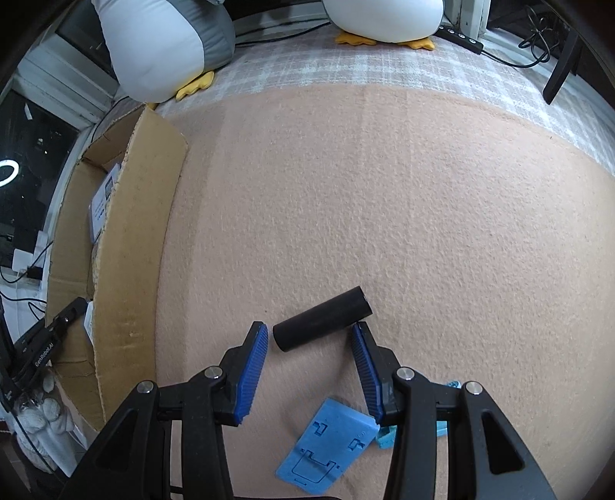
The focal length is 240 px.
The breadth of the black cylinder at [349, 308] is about 16mm.
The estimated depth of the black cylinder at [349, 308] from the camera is 118mm.
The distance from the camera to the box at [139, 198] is 133mm.
